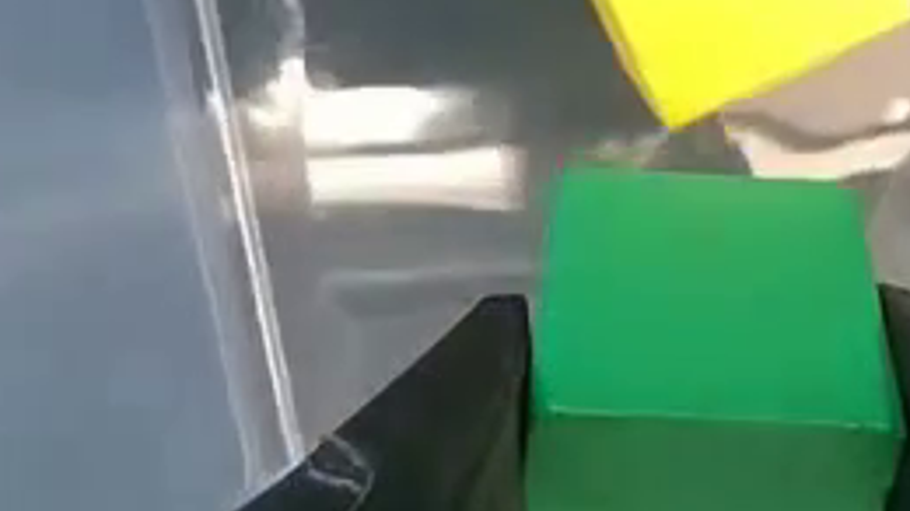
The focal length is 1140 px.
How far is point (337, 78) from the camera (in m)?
0.166
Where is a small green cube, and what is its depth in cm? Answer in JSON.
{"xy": [708, 327], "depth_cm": 9.4}
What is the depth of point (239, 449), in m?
0.189
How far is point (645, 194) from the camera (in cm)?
10.7
